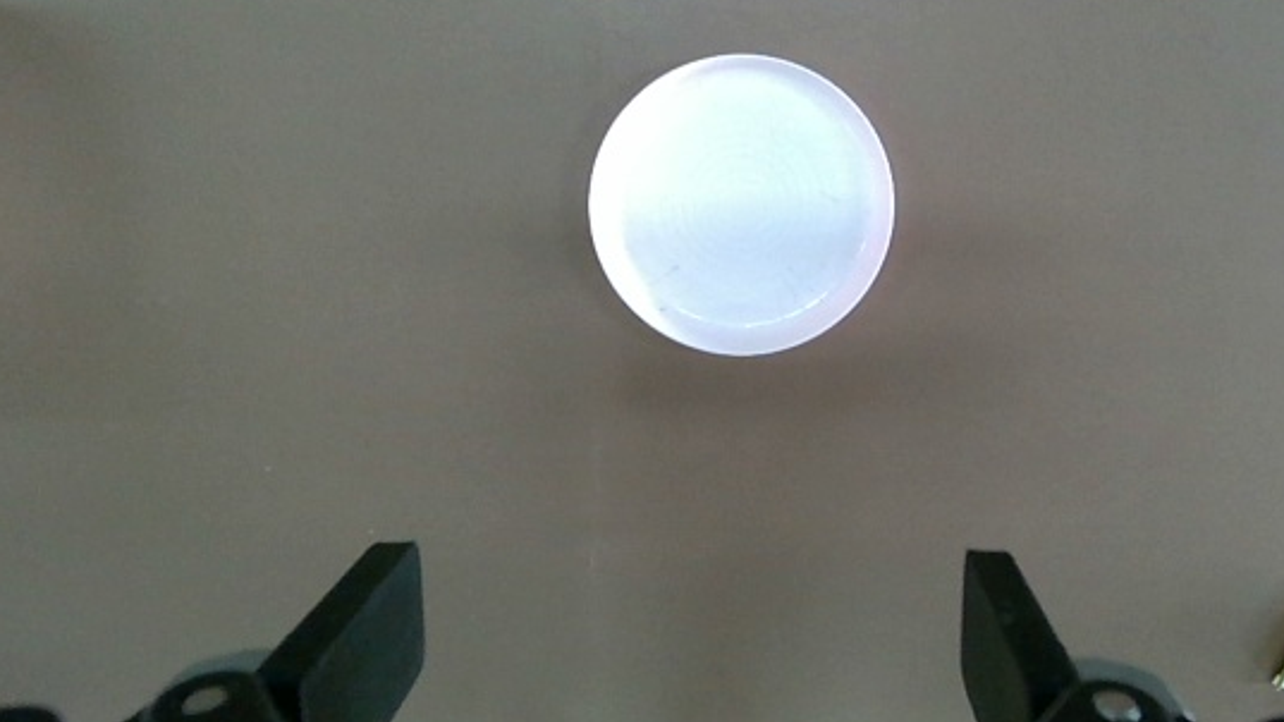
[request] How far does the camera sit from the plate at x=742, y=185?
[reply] 57.2 cm.
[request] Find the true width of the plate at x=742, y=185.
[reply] 18.5 cm.
